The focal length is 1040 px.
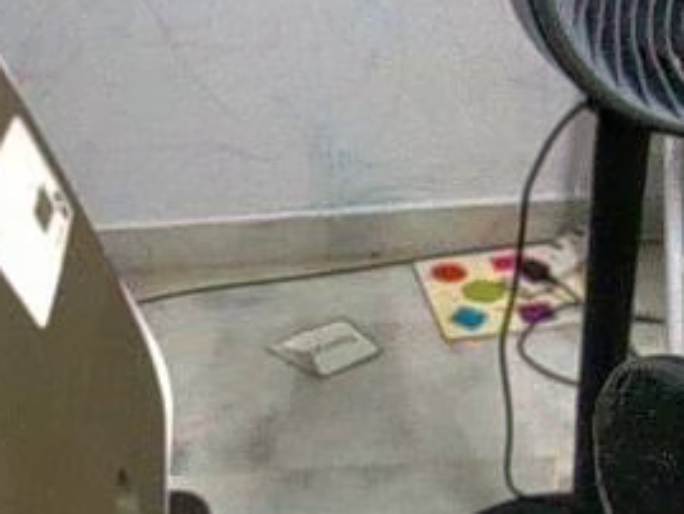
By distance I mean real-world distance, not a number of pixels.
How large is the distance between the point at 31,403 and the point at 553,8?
1.314 ft

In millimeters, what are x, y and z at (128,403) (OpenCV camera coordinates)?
(-89, 61, 423)

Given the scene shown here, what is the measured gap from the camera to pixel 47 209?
40.3 cm

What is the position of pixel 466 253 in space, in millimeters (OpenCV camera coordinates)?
(177, -3, 1543)

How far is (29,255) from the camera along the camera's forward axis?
0.368 m

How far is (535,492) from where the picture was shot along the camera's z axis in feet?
3.753

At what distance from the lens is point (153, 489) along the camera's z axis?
415 millimetres

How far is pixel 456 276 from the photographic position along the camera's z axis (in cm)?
150.2

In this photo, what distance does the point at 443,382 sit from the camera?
1305 millimetres

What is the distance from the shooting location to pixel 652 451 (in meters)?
0.097

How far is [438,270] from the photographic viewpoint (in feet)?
4.957

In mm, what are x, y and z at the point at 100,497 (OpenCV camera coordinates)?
(-86, 86, 358)

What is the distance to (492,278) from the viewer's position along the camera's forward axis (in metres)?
1.491
